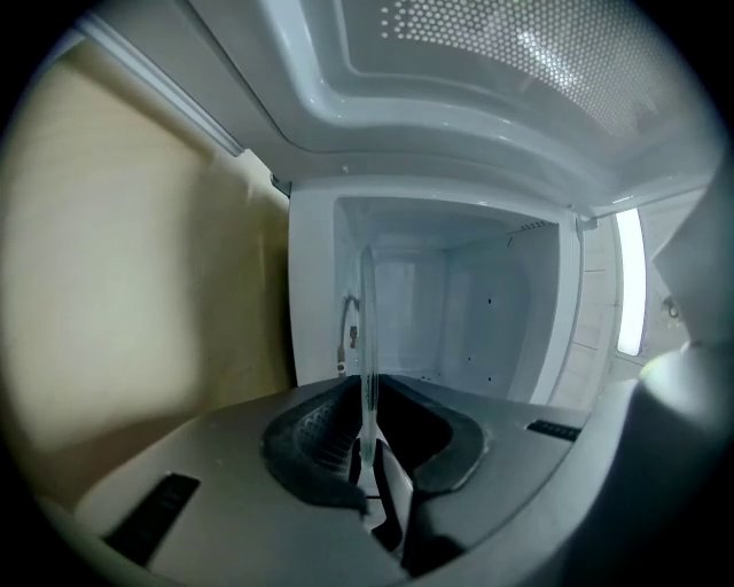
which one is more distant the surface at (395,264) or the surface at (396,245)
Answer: surface at (395,264)
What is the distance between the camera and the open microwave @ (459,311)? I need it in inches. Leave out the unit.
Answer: 12.4
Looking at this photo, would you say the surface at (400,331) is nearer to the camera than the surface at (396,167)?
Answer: no
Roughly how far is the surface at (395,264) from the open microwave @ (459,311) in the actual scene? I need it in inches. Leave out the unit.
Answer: 6.4
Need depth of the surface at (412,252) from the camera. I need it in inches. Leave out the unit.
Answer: 13.7
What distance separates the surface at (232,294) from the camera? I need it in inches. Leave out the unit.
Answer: 3.5
